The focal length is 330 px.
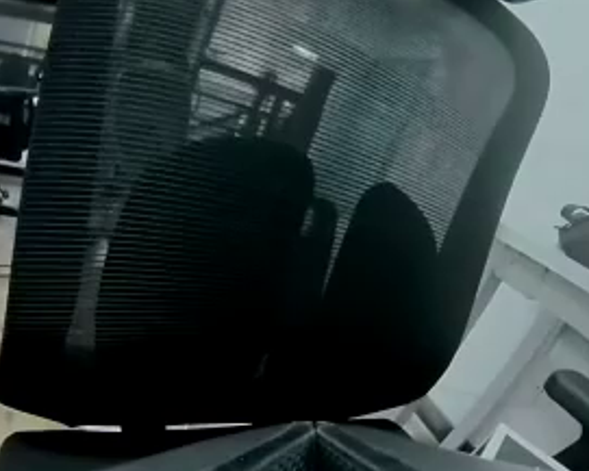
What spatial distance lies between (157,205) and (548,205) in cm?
107.2

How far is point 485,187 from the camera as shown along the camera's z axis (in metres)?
0.349

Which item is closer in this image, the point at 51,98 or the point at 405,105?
the point at 51,98

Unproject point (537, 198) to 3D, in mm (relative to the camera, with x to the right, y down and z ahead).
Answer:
(762, -126, 887)

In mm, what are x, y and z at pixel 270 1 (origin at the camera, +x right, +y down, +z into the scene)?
(-21, -189, 237)

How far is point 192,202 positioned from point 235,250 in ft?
0.173

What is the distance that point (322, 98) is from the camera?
0.883 feet

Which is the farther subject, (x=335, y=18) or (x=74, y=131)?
(x=335, y=18)

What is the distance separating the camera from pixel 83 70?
0.648 feet

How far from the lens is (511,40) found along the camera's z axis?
31.3cm

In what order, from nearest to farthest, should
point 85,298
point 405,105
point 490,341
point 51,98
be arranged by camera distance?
1. point 51,98
2. point 85,298
3. point 405,105
4. point 490,341

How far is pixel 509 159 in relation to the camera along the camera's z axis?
0.351 m

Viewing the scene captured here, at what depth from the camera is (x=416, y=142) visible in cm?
31.0

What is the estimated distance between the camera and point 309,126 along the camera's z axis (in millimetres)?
271

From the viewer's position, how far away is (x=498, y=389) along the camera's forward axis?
863 mm

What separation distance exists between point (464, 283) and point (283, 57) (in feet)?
1.047

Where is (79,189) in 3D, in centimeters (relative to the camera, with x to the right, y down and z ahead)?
(-15.4, -3.4, 21.6)

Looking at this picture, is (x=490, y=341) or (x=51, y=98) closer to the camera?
(x=51, y=98)

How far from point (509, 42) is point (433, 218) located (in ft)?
0.770

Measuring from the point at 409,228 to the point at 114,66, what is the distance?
29.4cm

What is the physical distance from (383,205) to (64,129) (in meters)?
0.271

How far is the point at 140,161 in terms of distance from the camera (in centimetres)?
23.0

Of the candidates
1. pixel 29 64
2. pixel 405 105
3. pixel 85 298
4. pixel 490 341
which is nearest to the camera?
pixel 85 298
